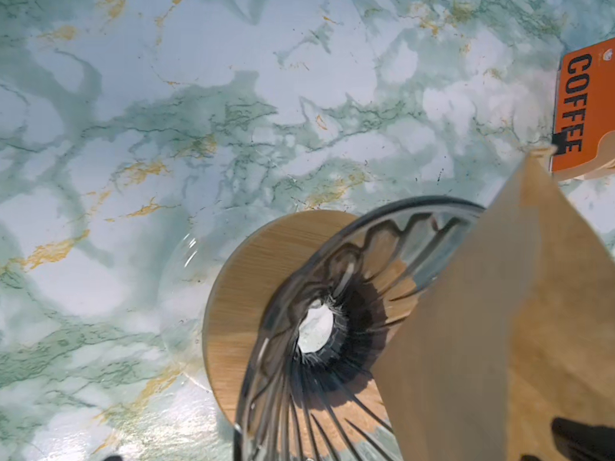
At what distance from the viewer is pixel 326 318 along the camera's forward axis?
178 mm

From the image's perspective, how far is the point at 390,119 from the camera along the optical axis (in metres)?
0.324

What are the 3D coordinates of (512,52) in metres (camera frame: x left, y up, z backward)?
(-0.194, 0.157, -0.376)

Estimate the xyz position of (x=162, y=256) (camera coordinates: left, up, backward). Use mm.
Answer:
(93, -16, -258)

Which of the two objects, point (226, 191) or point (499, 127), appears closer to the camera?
point (226, 191)

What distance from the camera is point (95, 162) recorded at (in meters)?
0.244

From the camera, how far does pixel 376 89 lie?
1.048ft

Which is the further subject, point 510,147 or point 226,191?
point 510,147

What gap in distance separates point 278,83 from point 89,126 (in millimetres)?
125

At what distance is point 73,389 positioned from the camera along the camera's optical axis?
0.238 meters

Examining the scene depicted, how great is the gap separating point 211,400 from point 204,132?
0.557 feet

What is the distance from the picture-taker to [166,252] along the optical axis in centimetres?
25.8

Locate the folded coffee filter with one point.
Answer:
(524, 319)

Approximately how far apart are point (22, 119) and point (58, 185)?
0.037m

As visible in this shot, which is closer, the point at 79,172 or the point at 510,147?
the point at 79,172

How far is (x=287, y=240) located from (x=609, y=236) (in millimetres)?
442

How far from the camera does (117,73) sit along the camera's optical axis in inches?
9.80

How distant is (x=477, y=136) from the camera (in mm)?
359
